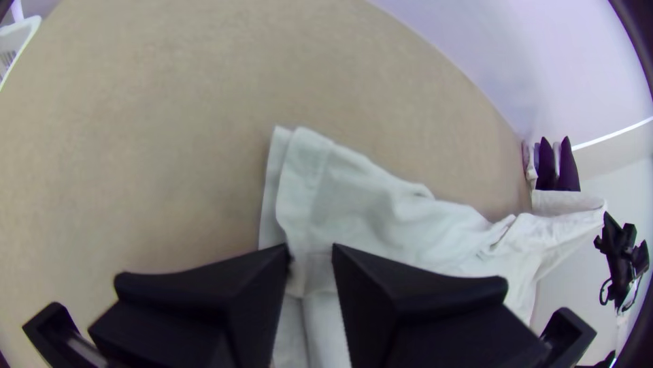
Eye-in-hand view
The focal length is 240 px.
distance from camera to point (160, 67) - 114 mm
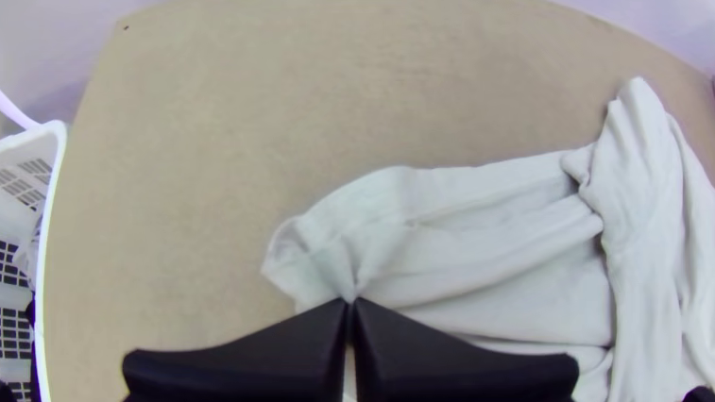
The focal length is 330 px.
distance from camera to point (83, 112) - 229 mm
